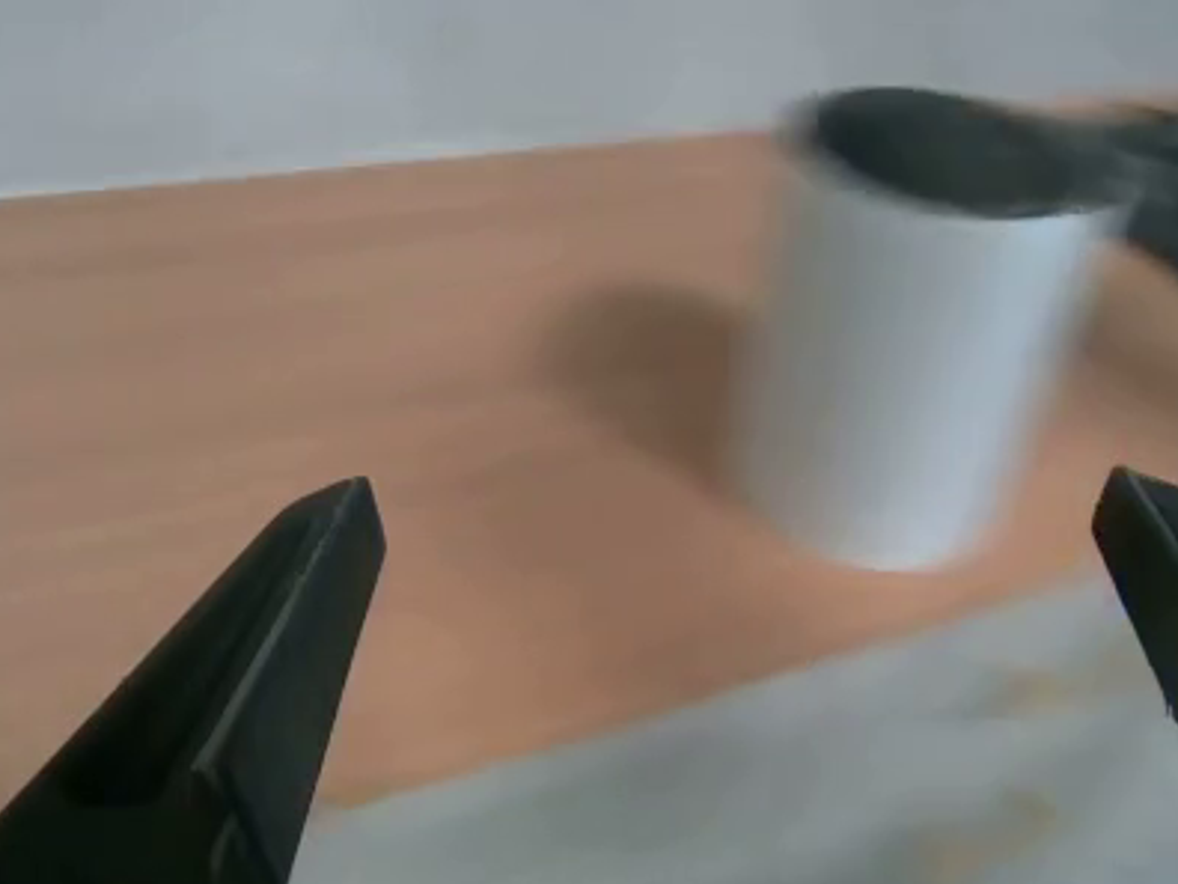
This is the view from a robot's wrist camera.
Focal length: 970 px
longest dimension the holder
About 22.7 cm
how wide the holder is?
About 13.5 cm
What's the straight distance from the holder over to the counter?
About 42.5 cm
